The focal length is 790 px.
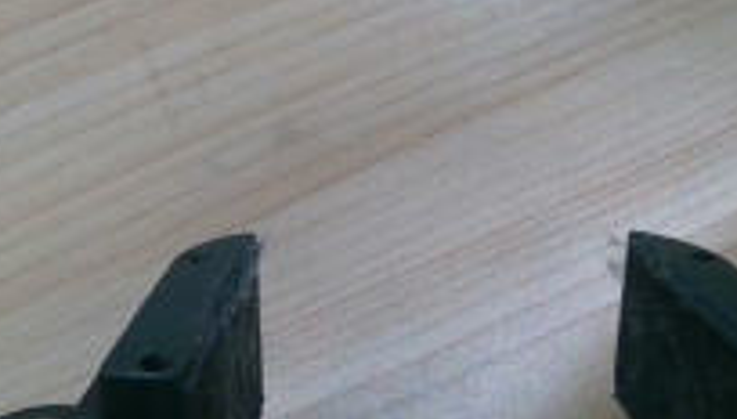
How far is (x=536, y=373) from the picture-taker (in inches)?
5.33

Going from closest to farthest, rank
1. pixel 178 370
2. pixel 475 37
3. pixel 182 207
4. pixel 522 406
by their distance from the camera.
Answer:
1. pixel 178 370
2. pixel 522 406
3. pixel 182 207
4. pixel 475 37

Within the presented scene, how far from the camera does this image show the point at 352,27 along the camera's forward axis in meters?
0.182

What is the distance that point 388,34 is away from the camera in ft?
0.591

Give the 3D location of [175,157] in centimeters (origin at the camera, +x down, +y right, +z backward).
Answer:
(-1.1, -4.0, -16.5)

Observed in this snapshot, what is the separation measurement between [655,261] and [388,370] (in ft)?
0.191

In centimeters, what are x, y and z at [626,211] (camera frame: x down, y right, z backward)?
(0.0, 5.0, -15.2)

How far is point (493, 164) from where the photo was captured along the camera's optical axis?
159 millimetres

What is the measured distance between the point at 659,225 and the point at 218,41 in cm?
10.4

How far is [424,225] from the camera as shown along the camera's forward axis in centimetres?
15.3

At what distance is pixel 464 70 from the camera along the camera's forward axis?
0.568ft

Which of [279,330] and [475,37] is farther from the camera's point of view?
[475,37]

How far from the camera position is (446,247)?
15.0 cm

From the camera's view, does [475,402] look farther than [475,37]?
No

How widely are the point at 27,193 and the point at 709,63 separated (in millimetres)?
147

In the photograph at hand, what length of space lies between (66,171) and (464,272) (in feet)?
0.280

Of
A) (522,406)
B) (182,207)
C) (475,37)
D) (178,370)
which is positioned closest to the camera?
(178,370)

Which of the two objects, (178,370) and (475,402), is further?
(475,402)

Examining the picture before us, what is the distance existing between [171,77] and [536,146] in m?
0.081

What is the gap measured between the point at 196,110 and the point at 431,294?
0.067 metres

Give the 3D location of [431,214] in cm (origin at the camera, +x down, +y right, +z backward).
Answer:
(0.1, 1.2, -15.4)

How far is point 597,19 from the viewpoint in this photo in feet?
0.588

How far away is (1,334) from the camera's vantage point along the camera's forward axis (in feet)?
0.474
